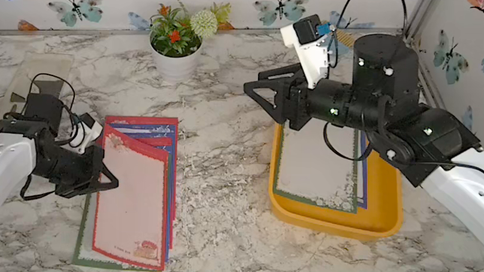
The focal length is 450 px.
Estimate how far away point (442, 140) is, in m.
0.498
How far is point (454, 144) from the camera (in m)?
0.500
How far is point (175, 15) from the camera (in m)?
1.028
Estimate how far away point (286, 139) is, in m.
1.016
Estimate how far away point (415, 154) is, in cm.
50.0
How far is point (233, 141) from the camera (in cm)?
101.9
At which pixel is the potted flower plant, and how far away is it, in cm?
(177, 36), 101.6 cm
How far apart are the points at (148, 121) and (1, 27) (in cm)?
53.2
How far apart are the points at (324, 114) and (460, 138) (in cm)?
15.5
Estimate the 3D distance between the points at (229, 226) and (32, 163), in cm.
44.3
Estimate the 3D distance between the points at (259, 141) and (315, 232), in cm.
22.7
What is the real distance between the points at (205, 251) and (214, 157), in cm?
20.6
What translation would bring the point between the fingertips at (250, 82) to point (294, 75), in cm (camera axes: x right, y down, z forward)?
5.0, -1.1, -6.7
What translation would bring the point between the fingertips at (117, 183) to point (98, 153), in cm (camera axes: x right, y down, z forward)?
-2.4, -6.8, -7.1
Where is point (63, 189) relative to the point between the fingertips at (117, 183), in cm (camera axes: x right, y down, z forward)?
-8.8, -0.3, -6.1
